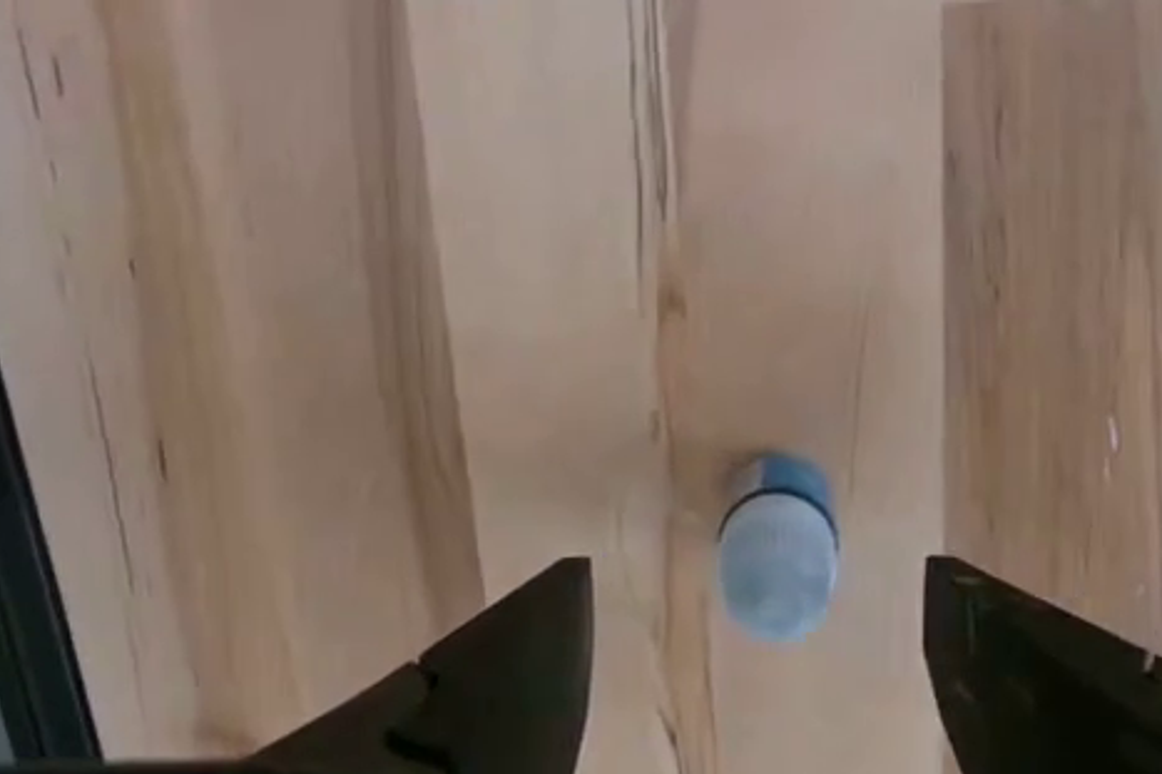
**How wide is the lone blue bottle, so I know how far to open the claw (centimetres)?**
1.8 cm

